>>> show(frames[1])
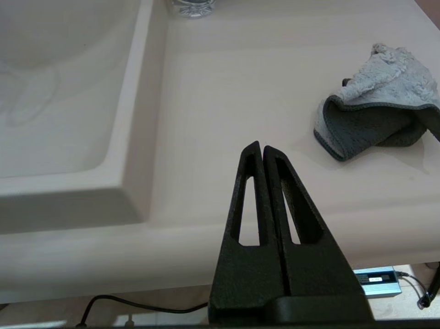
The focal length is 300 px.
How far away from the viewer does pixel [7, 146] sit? Pixel [7, 146] lies at roughly 0.351 meters from the camera.
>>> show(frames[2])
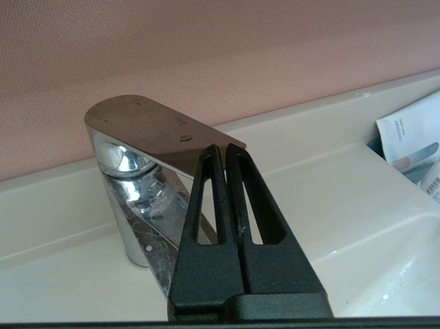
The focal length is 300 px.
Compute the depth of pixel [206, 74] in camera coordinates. Pixel [206, 74] is at a depth of 0.284 meters.
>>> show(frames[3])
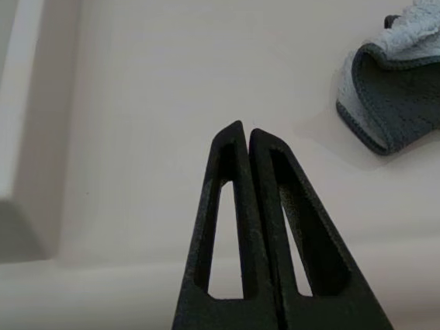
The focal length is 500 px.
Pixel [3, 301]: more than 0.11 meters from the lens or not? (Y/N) Y.
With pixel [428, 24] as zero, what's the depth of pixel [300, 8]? With pixel [428, 24] set to zero depth, pixel [300, 8] sits at 0.094 meters.
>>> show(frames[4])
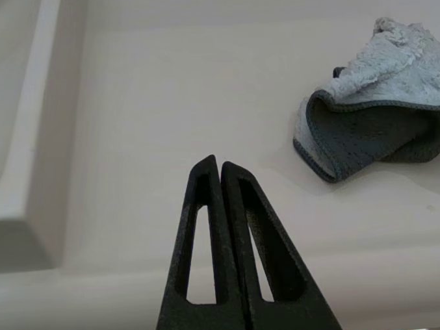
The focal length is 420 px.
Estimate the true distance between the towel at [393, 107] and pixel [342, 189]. The real-world distance between the towel at [393, 107] and pixel [342, 189] is approximately 0.060 meters.
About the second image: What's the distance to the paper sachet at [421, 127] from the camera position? Judging by eye, the paper sachet at [421, 127] is 0.420 meters from the camera.
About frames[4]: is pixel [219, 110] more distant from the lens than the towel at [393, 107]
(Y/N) Y.
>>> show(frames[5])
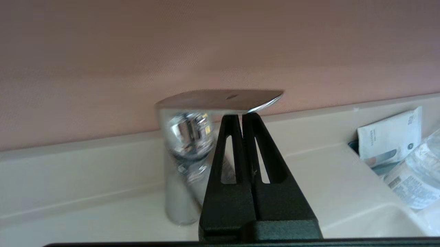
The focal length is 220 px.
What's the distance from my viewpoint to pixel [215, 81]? The depth of pixel [215, 81] is 0.266 meters.
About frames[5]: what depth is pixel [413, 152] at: Along the camera's viewing axis, pixel [413, 152] is 0.338 meters out.
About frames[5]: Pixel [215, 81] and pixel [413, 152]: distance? The distance of pixel [215, 81] from pixel [413, 152] is about 0.323 meters.
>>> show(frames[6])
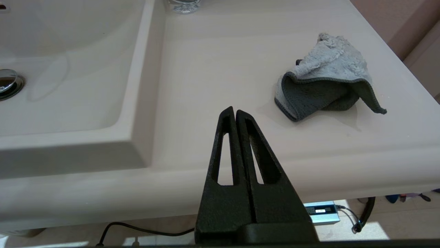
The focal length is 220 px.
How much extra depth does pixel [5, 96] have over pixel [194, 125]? In this image, pixel [5, 96] is behind pixel [194, 125] by roughly 0.095 meters.
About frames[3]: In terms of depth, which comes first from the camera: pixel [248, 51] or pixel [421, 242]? Looking at pixel [248, 51] and pixel [421, 242], the camera sits closer to pixel [421, 242].
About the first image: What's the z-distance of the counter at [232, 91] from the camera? The distance between the lens and the counter at [232, 91] is 0.321 meters.
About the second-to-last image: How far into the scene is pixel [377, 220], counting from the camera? The depth at pixel [377, 220] is 0.327 meters.
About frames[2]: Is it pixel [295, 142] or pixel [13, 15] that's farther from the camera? Of the two, pixel [295, 142] and pixel [13, 15], the farther is pixel [295, 142].
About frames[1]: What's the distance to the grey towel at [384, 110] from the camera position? Measured from the camera, the grey towel at [384, 110] is 0.246 meters away.
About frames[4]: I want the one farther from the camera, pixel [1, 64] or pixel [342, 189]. Of the two, pixel [1, 64] and pixel [342, 189], the farther is pixel [1, 64].
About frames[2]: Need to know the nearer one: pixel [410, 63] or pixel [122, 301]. When pixel [410, 63] and pixel [122, 301] are compared by distance to the camera, the closer is pixel [122, 301].
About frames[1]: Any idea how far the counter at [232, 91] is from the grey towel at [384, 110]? A string stretched from the counter at [232, 91] to the grey towel at [384, 110] would measure 0.153 meters.
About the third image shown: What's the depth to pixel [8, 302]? In camera coordinates, pixel [8, 302] has a depth of 0.228 meters.
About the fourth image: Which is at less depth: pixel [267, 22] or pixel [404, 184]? Between pixel [267, 22] and pixel [404, 184], the one that comes first in depth is pixel [404, 184].
